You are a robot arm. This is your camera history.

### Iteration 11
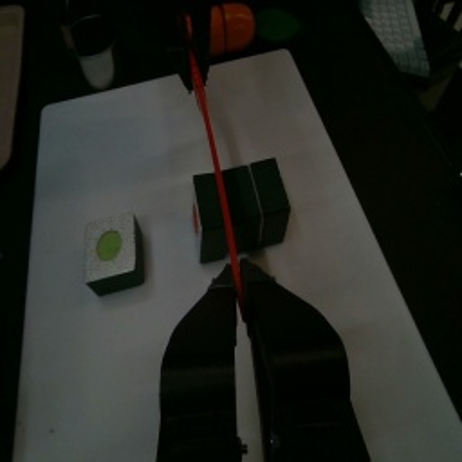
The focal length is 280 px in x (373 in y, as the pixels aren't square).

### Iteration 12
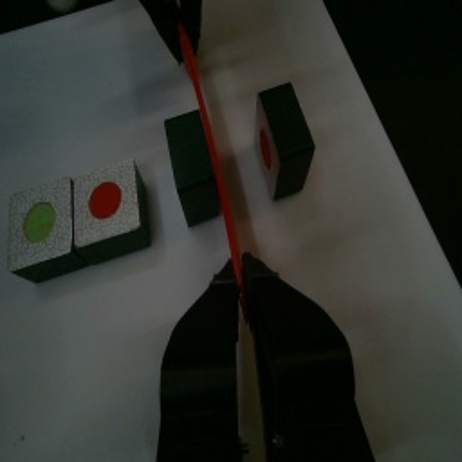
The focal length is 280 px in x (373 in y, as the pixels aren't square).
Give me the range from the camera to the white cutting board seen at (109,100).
7.2 in
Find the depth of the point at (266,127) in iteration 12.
5.5 in
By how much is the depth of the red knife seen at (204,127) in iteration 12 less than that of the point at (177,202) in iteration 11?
4.0 in
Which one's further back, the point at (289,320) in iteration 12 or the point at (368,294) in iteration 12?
The point at (368,294) in iteration 12
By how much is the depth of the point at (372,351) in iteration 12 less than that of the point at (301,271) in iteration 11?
2.8 in
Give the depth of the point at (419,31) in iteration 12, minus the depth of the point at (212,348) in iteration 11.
4.4 in
